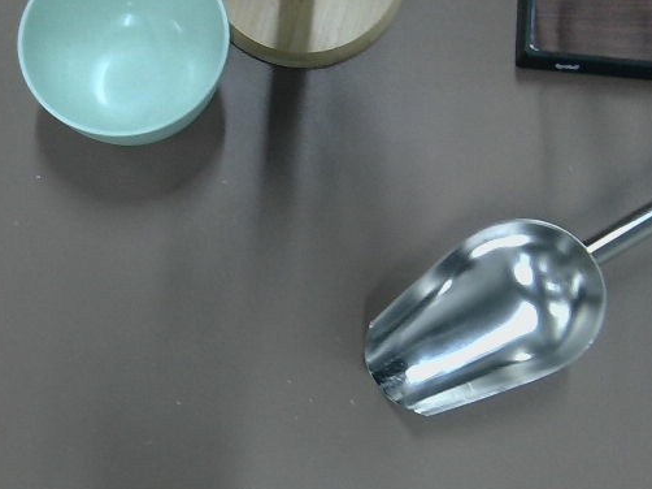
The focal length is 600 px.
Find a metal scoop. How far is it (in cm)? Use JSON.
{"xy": [508, 310], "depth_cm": 37.9}
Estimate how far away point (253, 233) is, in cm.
41.6
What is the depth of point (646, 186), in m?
0.417
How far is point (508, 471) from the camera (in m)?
0.390
